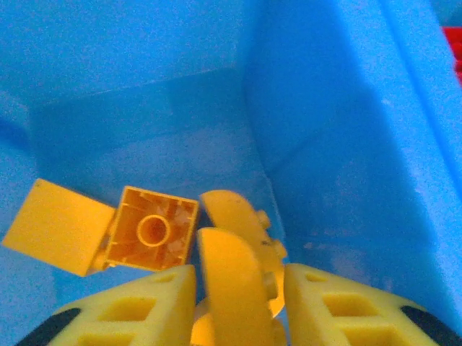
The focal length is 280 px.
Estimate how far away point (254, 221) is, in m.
0.13
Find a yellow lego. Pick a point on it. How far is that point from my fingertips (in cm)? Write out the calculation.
Where the fingertips would meet: pixel (238, 279), depth ≈ 9.3 cm
Yellow lego: pixel (61, 227), depth ≈ 12.4 cm
Ahead = object depth − fingertip depth = 12.4 − 9.3 = 3.1 cm
Right of the fingertips ≈ -7.8 cm
Down from the fingertips ≈ -1.1 cm
Distance = √(ahead² + right² + down²) = √(3.1² + (-7.8)² + (-1.1)²) = 8.5 cm
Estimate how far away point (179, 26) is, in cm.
13.1
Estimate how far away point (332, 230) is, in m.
0.10
